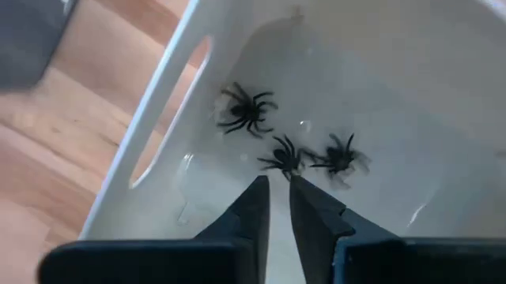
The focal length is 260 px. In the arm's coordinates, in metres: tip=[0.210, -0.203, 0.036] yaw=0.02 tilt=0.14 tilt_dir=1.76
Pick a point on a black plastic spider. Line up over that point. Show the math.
Black plastic spider: pixel (247, 110)
Where the gripper would land: (276, 156)
Error right in the image: about -0.017 m
Error up in the image: about 0.028 m
Image right, in the arm's axes = (cos(yaw), sin(yaw)) = (cos(0.02), sin(0.02)) = (1.000, 0.020)
Image up, in the arm's axes = (-sin(yaw), cos(yaw)) = (-0.020, 1.000)
Move = error right * image right + error up * image up = -0.017 * (1.000, 0.020) + 0.028 * (-0.020, 1.000) = (-0.018, 0.028) m
New position = tip + move = (0.210, -0.203) + (-0.018, 0.028) = (0.192, -0.175) m
Length of the move = sqrt((-0.018)^2 + 0.028^2) = 0.033 m
Lined up before the move (within 0.02 m)? 0.033 >= 0.02, so no
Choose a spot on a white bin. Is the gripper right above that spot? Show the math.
White bin: pixel (382, 69)
Where the gripper would land: (276, 156)
Error right in the image: about 0.057 m
Error up in the image: about 0.051 m
Image right, in the arm's axes = (cos(yaw), sin(yaw)) = (cos(0.02), sin(0.02)) = (1.000, 0.020)
Image up, in the arm's axes = (-sin(yaw), cos(yaw)) = (-0.020, 1.000)
Move = error right * image right + error up * image up = 0.057 * (1.000, 0.020) + 0.051 * (-0.020, 1.000) = (0.056, 0.052) m
New position = tip + move = (0.210, -0.203) + (0.056, 0.052) = (0.266, -0.151) m
Length of the move = sqrt(0.056^2 + 0.052^2) = 0.076 m
Lined up (within 0.02 m)? 0.076 >= 0.02, so no
